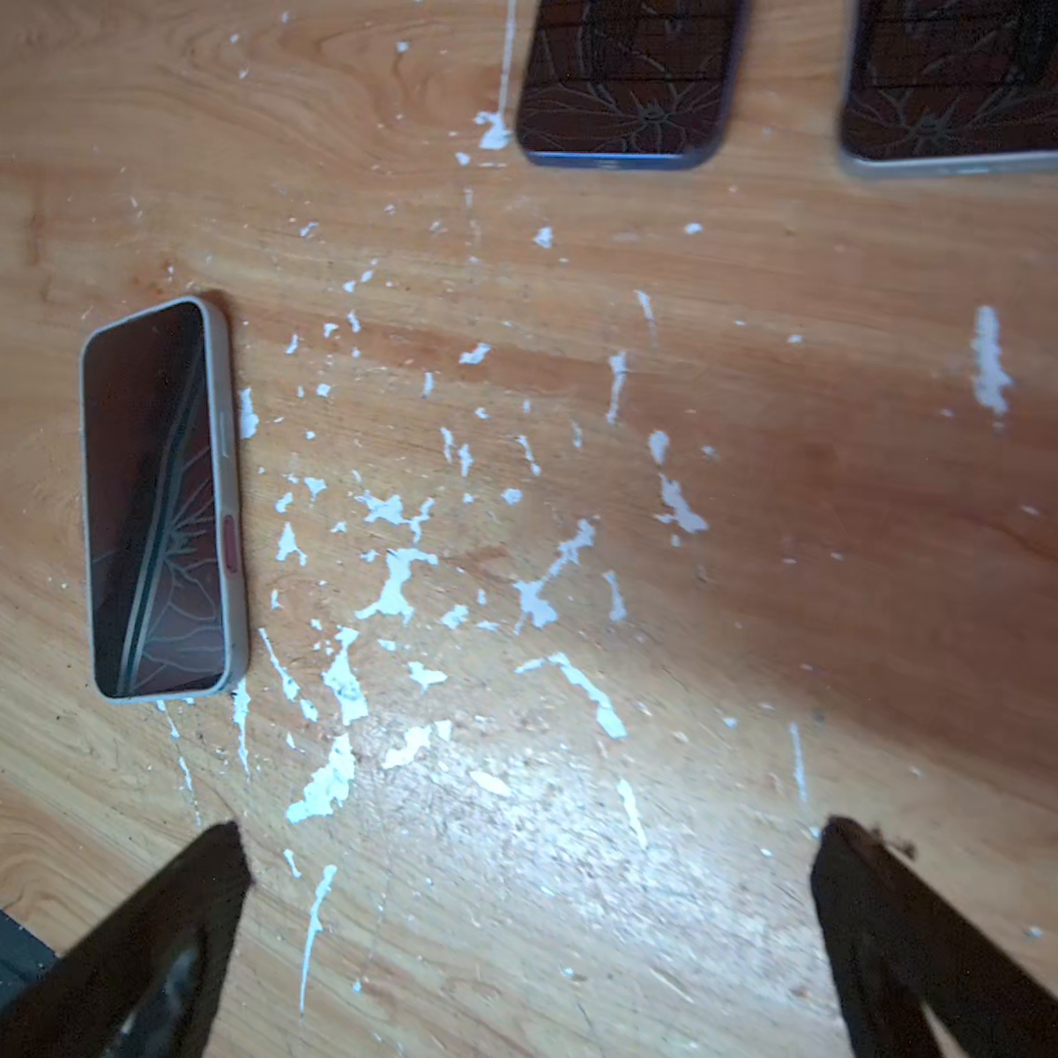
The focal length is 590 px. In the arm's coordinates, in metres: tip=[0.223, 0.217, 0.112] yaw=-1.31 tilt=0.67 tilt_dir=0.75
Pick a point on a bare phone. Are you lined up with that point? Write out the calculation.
Bare phone: at (983, 85)
Spot straight below the gripper: (634, 717)
Gap right in the picture ≈ 0.102 m
Gap up in the picture ≈ 0.164 m
Picture right, in the arm's axes = (cos(yaw), sin(yaw)) = (cos(-1.31), sin(-1.31)) = (0.258, -0.966)
Picture up, in the arm's axes = (-sin(yaw), cos(yaw)) = (0.966, 0.258)
Move = gap right · picture right + gap up · picture up = 0.102 · (0.258, -0.966) + 0.164 · (0.966, 0.258) = (0.185, -0.056) m
Target = tip + move = (0.223, 0.217) + (0.185, -0.056) = (0.408, 0.161) m
Distance to move = √(0.185² + (-0.056)²) = 0.193 m
Lined up (within 0.02 m)? 0.193 ≥ 0.02, so no
